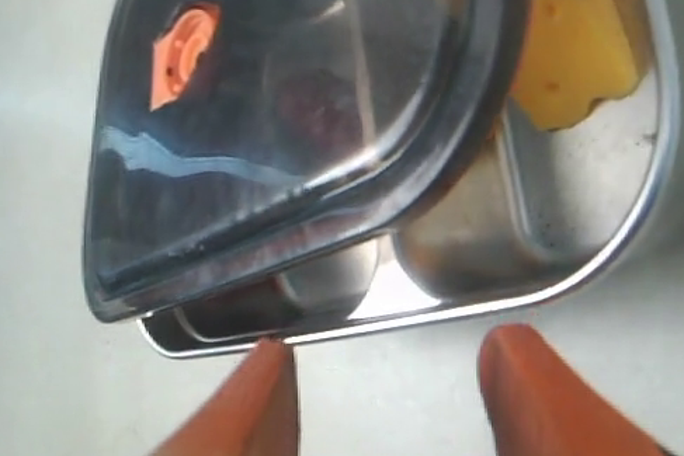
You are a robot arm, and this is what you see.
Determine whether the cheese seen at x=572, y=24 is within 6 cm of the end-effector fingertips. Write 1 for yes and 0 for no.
0

